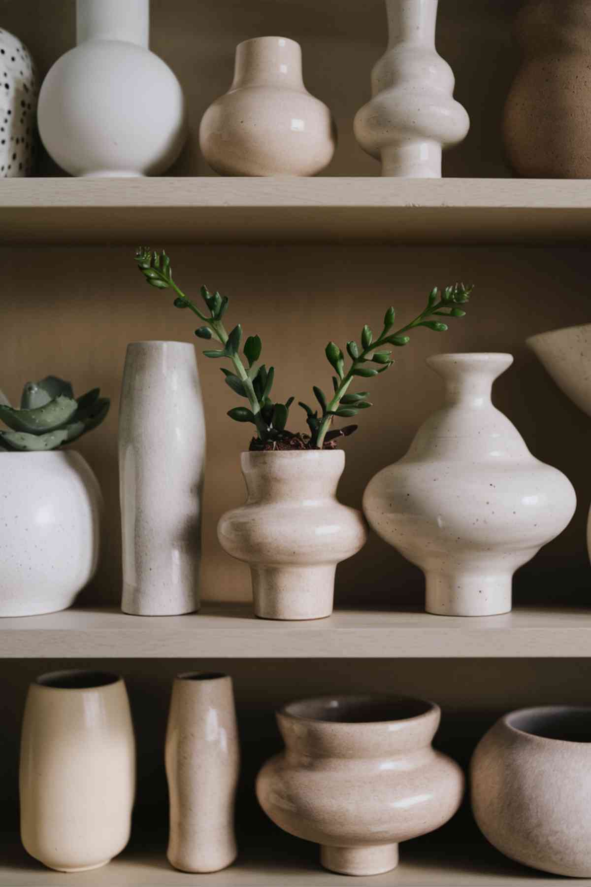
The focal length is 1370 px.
Operator: What is the maximum extent of the tall white cylindrical vase at pixel x=161, y=477? (in centimetres)
Robot: It's about 20.2 cm long.
Operator: Can you estimate how wide the speckled stoneware bowl at pixel x=359, y=779 actually is? (in centimetres)
Robot: 14.7 cm, roughly.
Operator: teleop here, will the white round bulbous vase at pixel x=468, y=495 fit between the pads at 10 cm open?
Robot: no
Operator: Before I pick it up, is the tall white cylindrical vase at pixel x=161, y=477 wider than 11 cm?
Robot: no
Operator: what depth is the white round bulbous vase at pixel x=468, y=495 at
(in centimetres)
Robot: Approximately 97.9 cm.
